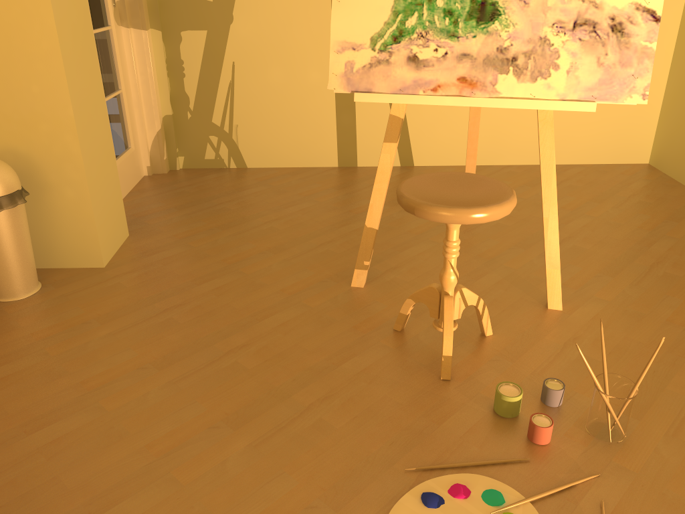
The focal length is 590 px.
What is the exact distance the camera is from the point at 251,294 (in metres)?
2.30

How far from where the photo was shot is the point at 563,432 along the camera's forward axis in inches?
63.0

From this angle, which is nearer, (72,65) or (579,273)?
(72,65)

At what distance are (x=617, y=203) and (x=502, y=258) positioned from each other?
1.01 meters

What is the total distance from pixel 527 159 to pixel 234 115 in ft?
6.12

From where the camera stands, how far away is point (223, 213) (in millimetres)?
3064

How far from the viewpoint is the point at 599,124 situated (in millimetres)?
3696

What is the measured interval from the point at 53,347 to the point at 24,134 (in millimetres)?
855

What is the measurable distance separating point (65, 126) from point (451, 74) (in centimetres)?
145

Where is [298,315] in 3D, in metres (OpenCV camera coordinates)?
(-0.16, 0.21, 2.15)

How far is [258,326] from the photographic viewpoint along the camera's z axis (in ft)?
6.86

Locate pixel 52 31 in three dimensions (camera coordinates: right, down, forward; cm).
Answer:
(-103, -80, 211)

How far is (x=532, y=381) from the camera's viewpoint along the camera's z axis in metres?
1.80

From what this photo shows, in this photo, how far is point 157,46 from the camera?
343cm

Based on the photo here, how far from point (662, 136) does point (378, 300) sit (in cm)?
248

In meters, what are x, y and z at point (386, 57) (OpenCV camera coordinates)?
(0.15, -0.69, 2.05)

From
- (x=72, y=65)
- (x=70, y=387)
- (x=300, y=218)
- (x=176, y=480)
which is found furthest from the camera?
(x=300, y=218)

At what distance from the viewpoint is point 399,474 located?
147cm

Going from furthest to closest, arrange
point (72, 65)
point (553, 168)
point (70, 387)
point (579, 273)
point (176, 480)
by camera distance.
point (579, 273), point (72, 65), point (553, 168), point (70, 387), point (176, 480)

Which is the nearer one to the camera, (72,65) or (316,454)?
(316,454)

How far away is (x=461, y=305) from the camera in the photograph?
191cm

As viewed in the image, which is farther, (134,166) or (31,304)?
(134,166)

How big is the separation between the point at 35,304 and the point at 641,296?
2.30 m
